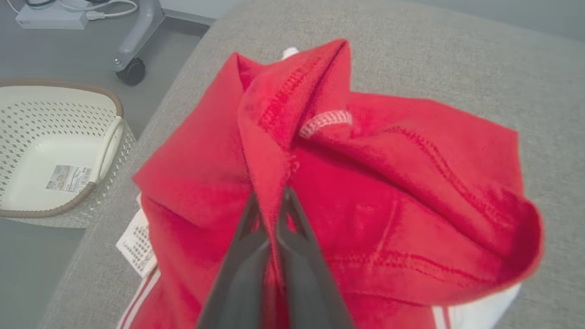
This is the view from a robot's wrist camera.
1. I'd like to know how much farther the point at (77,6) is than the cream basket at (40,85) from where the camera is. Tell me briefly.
I'd say 30.3 cm.
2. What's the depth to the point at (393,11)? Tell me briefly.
Its depth is about 27.8 cm.
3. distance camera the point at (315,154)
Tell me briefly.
I'd estimate 13.7 cm.
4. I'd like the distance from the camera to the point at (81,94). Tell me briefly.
Estimated at 51.0 cm.
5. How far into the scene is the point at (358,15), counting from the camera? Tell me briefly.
Close to 27.3 cm.
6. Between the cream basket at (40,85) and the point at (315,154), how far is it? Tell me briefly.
They're about 60.3 cm apart.
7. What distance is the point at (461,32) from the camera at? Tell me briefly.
Its depth is about 26.1 cm.
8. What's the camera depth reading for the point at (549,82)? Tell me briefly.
The depth is 22.6 cm.
